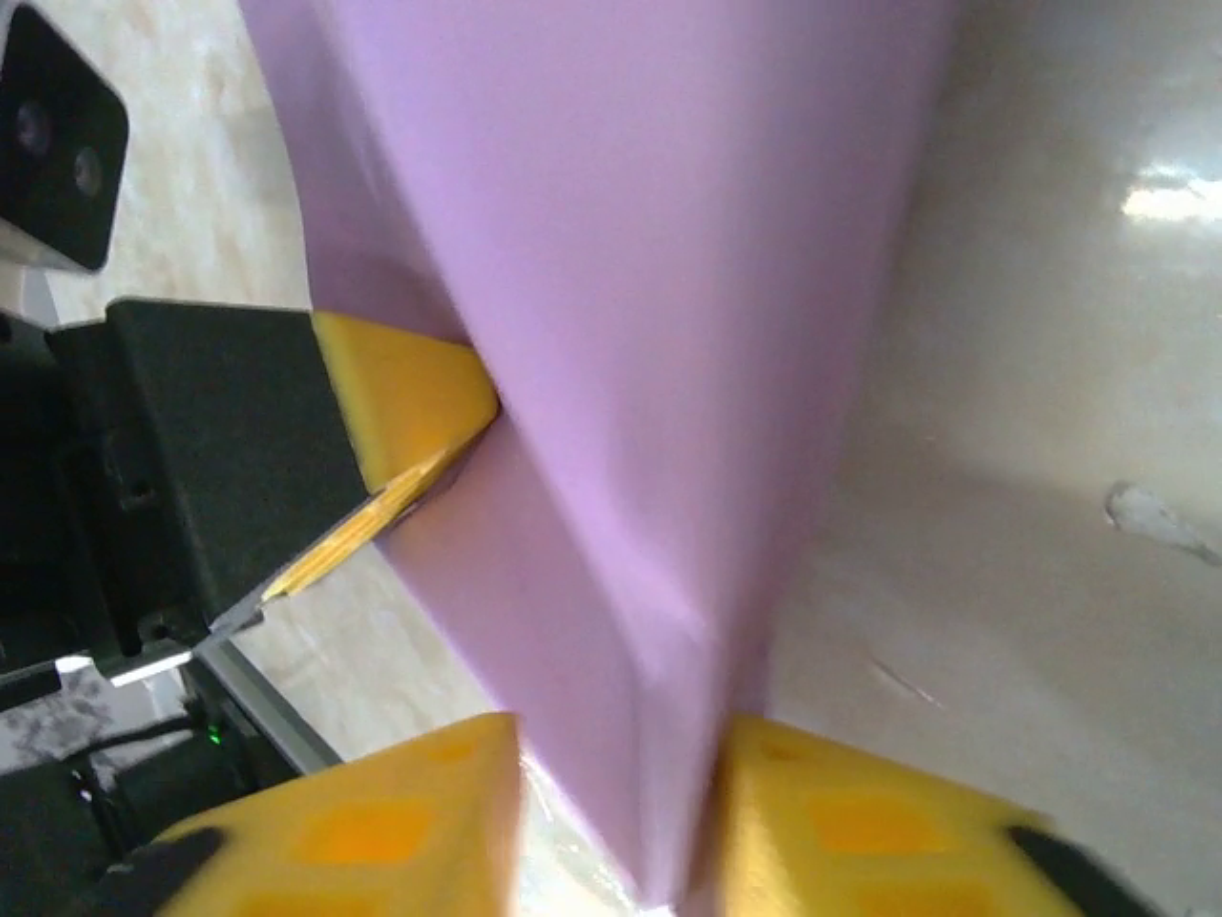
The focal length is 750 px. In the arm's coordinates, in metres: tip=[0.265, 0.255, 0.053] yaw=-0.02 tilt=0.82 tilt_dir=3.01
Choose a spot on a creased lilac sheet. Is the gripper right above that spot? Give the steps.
Creased lilac sheet: pixel (638, 199)
Spot straight below the gripper: (808, 618)
Offset right in the picture ≈ -0.035 m
Offset up in the picture ≈ 0.063 m
Picture right, in the arm's axes = (cos(yaw), sin(yaw)) = (cos(-0.02), sin(-0.02)) = (1.000, -0.020)
Picture up, in the arm's axes = (-sin(yaw), cos(yaw)) = (0.020, 1.000)
Move = offset right × picture right + offset up × picture up = -0.035 × (1.000, -0.020) + 0.063 × (0.020, 1.000) = (-0.034, 0.064) m
Goal = tip + move = (0.265, 0.255) + (-0.034, 0.064) = (0.231, 0.319) m
Distance to move = √((-0.034)² + 0.064²) = 0.072 m
Lined up (within 0.02 m)? 0.072 ≥ 0.02, so no
